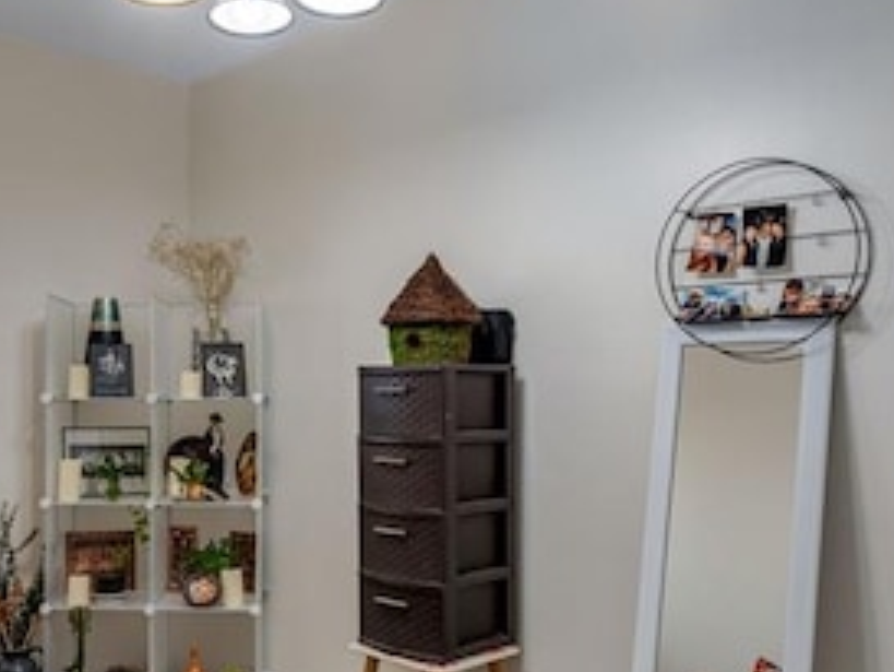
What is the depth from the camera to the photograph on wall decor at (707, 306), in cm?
251.4
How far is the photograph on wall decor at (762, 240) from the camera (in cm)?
243.8
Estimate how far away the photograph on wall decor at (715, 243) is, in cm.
253.3
